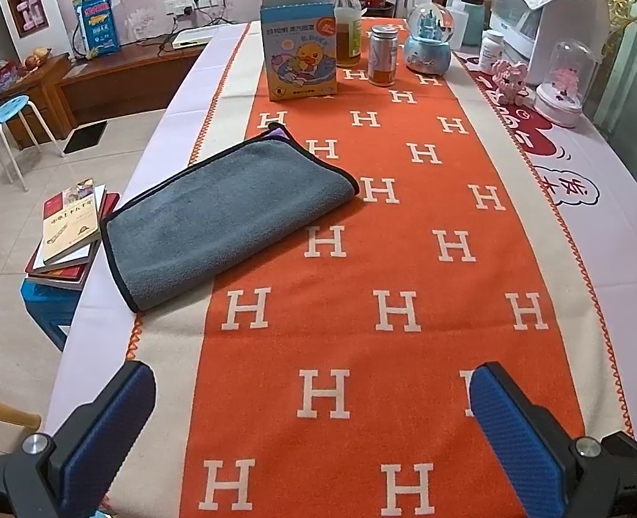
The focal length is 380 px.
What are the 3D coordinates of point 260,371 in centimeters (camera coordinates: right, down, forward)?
(-5.3, 10.4, 33.5)

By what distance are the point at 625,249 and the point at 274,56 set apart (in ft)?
2.061

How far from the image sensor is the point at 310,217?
0.434m

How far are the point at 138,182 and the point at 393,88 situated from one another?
486 mm

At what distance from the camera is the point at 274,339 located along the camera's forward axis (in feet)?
1.164

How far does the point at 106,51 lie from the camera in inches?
75.73

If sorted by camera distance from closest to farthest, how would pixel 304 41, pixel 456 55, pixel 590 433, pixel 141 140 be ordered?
pixel 590 433 < pixel 304 41 < pixel 456 55 < pixel 141 140

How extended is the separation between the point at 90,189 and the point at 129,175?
1051 mm

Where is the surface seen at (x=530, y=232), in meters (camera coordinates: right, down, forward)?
(0.276, -0.034, 0.433)

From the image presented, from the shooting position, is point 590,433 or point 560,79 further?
point 560,79

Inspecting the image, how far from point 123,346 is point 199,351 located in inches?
3.43

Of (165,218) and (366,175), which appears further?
(366,175)

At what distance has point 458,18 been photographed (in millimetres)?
742

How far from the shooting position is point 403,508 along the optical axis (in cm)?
25.5

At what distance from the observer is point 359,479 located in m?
0.274

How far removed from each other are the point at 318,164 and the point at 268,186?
7.2cm

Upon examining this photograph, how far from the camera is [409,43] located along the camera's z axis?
66.7cm

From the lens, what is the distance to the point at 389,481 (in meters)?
0.271

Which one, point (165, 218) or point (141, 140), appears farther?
point (141, 140)

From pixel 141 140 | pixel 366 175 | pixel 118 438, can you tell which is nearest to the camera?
pixel 118 438

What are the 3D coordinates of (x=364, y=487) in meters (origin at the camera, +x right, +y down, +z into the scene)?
(0.039, 0.188, 0.269)

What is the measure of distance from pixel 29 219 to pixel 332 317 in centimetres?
195.9

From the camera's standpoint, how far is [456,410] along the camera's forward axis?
306mm
